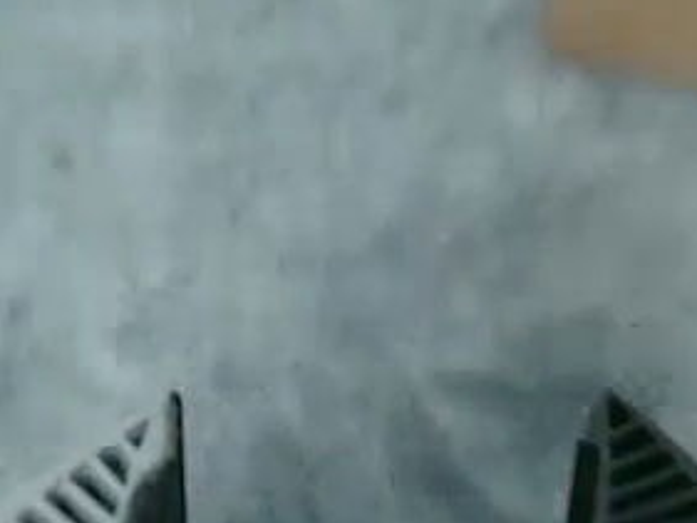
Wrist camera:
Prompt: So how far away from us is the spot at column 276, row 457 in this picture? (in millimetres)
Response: 180 mm

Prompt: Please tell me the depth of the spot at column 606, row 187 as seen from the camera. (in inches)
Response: 8.1 in

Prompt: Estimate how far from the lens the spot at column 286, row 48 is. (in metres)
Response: 0.215 m

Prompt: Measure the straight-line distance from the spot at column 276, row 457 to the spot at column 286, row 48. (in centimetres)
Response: 8.1 cm

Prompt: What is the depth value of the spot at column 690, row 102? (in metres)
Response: 0.215 m

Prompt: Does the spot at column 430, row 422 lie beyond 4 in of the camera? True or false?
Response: true

